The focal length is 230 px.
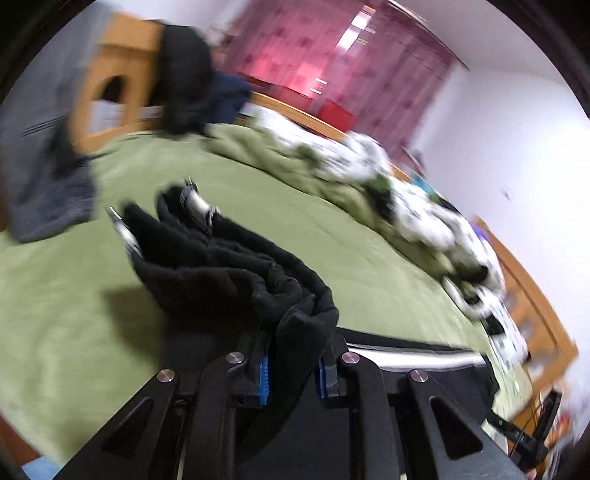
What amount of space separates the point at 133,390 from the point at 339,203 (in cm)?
83.0

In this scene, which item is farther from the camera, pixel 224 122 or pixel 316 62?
pixel 316 62

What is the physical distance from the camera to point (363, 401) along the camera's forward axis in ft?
0.177

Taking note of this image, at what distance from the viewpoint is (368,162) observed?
81.6 centimetres

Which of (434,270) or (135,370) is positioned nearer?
(135,370)

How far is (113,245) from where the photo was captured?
0.272 m

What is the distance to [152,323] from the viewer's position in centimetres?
22.9

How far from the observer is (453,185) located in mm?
1690

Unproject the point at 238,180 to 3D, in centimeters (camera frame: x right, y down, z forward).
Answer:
(-15.8, -22.9, 64.1)

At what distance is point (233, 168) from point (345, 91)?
1998 mm

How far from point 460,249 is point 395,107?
82.07 inches

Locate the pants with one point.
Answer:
[229, 270]

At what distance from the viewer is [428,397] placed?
5.1 centimetres

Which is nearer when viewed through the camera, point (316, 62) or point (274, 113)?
point (274, 113)

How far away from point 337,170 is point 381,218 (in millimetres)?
261

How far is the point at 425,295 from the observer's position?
0.674 metres

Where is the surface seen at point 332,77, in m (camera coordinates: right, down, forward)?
(0.428, -1.834, 1.769)

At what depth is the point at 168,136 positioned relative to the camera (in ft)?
2.196
